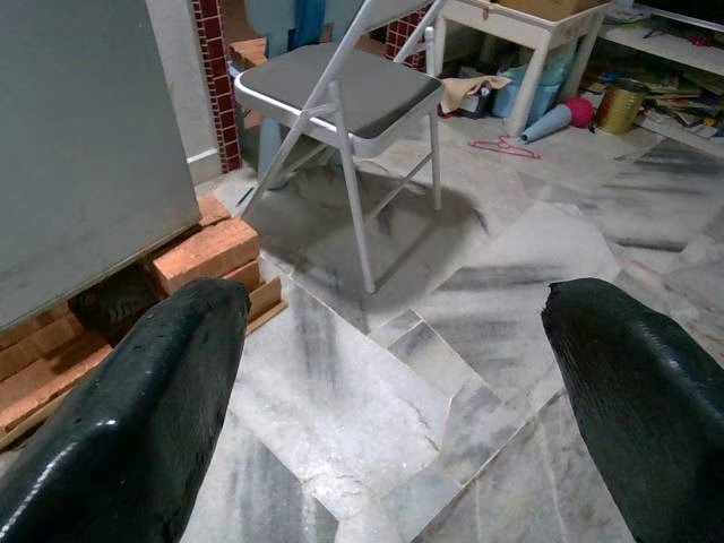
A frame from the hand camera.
Which has more distance from the camera: the surface at (277,475) or the surface at (459,267)? the surface at (459,267)
How far from the camera would you say the surface at (440,456) is in centimeters? approximately 83 cm
What depth would a depth sensor at the camera report for the surface at (250,515) in centimeters? approximately 75 cm
